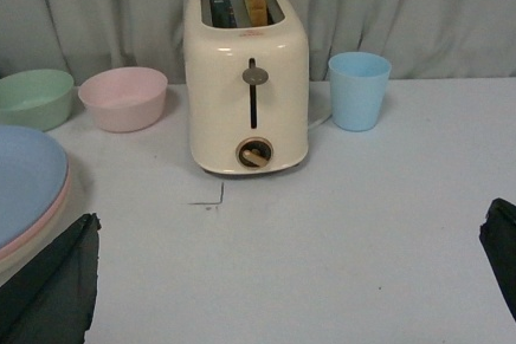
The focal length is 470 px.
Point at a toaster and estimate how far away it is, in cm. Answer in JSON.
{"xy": [247, 72], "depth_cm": 43.7}
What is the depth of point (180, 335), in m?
0.36
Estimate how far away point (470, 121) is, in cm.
61.6
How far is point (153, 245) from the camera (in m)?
0.44
